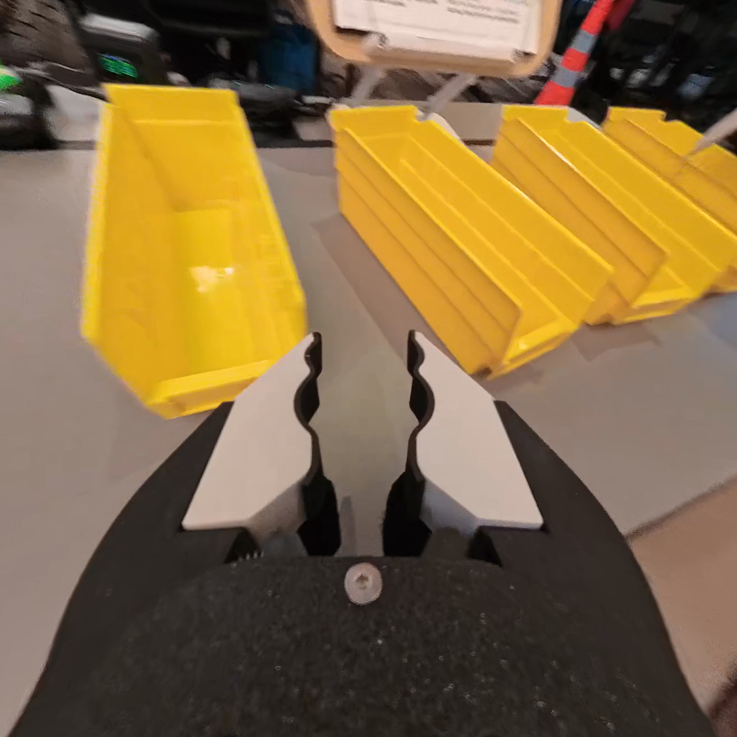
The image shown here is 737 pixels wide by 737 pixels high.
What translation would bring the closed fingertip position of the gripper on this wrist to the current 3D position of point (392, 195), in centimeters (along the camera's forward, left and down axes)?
(12.3, -2.1, -13.9)

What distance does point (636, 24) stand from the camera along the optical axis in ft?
6.193

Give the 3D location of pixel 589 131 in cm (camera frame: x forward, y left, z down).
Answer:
(38.9, -27.9, -29.9)

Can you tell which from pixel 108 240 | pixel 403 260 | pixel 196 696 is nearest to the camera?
pixel 196 696

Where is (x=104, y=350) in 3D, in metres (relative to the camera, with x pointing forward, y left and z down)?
(0.153, 0.130, -0.009)

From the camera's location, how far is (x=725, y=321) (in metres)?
0.390

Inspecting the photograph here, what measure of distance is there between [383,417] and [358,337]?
0.082 meters

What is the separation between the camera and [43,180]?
0.343 meters

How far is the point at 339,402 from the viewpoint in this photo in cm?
25.8

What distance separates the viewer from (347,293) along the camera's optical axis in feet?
1.062

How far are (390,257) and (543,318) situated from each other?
15.9 cm

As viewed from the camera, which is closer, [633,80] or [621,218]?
[621,218]

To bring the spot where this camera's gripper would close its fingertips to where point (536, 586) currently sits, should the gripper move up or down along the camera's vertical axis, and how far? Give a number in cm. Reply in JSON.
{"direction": "down", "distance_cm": 4.9}

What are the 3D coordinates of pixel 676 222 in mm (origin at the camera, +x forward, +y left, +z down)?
(326, -324, -154)

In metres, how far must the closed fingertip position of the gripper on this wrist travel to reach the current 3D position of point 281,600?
0.117

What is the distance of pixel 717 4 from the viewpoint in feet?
6.757

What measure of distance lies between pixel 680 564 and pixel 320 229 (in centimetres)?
47.2

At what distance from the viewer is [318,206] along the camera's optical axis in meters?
0.392

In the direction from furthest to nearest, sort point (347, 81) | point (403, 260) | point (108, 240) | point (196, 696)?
point (347, 81) > point (403, 260) > point (108, 240) > point (196, 696)

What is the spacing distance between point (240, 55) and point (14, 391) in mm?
2222

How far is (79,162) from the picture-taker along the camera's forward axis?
0.369 meters

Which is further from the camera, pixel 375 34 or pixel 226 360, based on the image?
pixel 375 34

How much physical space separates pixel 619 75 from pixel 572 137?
3779 mm

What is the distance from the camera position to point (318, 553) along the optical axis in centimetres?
20.1

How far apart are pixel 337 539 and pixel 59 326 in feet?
0.929

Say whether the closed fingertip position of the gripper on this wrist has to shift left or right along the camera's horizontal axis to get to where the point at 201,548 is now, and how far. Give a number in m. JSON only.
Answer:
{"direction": "left", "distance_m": 0.031}
